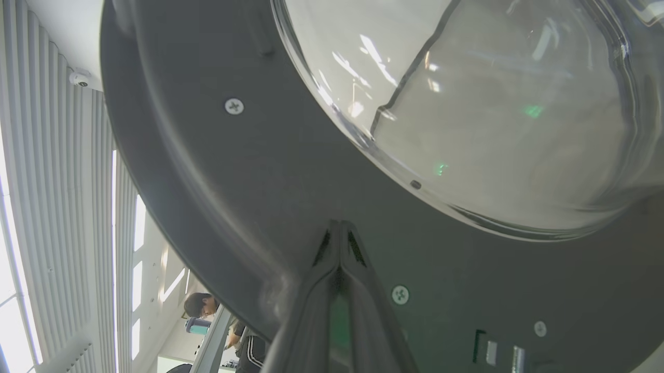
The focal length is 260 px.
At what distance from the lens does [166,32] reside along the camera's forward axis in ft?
0.37
